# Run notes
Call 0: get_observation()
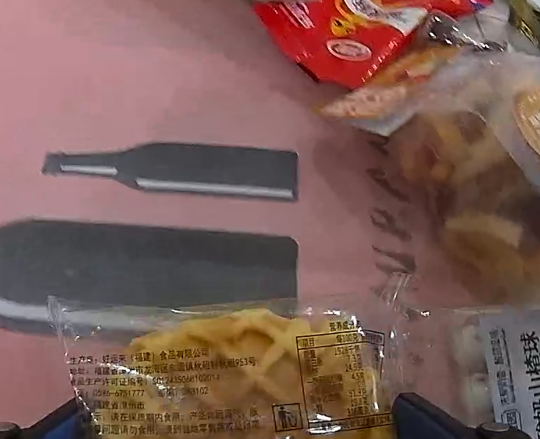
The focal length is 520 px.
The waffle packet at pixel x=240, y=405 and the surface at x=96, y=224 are 9.0 cm apart.
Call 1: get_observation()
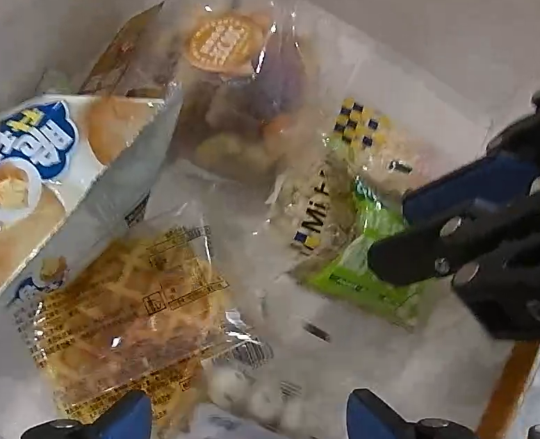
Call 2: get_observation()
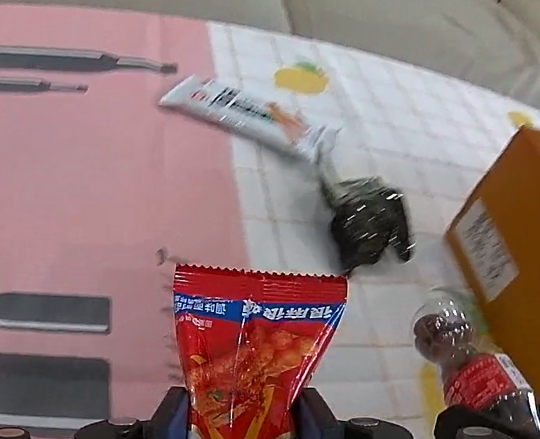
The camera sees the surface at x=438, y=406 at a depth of 27.9 cm.
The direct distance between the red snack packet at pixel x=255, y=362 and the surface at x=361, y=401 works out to 14.3 cm.
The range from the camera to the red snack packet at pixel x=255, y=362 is 14.6 cm.
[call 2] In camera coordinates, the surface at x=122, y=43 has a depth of 45.9 cm.
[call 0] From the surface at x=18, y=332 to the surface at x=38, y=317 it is 0.9 cm.
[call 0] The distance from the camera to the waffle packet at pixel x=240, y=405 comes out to 12.7 cm.
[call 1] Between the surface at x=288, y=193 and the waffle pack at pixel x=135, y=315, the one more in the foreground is the waffle pack at pixel x=135, y=315.
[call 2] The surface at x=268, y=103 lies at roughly 42.8 cm from the camera.
